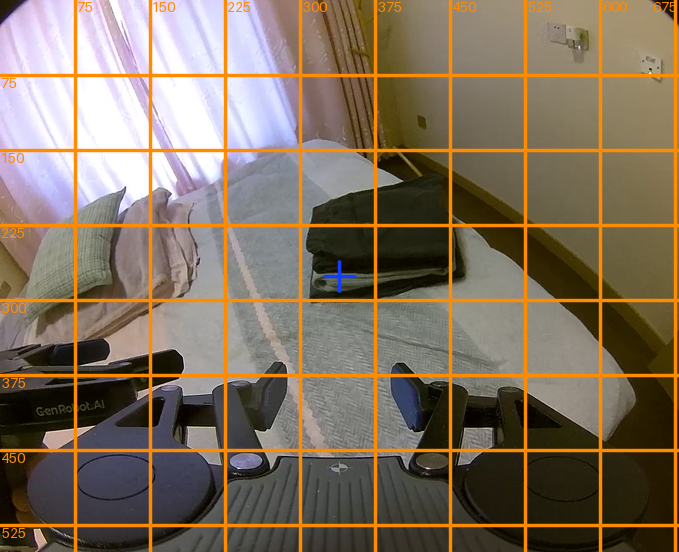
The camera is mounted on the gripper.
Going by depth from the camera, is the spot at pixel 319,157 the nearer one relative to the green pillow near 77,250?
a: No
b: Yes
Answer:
a
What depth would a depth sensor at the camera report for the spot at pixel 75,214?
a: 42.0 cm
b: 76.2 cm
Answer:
b
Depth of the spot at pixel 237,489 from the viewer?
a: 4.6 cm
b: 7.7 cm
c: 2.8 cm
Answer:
a
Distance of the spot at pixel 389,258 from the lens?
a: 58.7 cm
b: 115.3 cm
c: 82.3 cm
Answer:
a
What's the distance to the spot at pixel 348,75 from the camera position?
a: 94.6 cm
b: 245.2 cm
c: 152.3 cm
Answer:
c
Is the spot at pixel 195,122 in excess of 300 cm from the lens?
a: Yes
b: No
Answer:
b
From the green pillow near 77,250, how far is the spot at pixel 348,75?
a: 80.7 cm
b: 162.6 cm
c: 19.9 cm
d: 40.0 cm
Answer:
b
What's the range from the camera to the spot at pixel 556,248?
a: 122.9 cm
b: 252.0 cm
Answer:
a
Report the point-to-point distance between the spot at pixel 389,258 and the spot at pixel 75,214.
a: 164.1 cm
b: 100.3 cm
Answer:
b
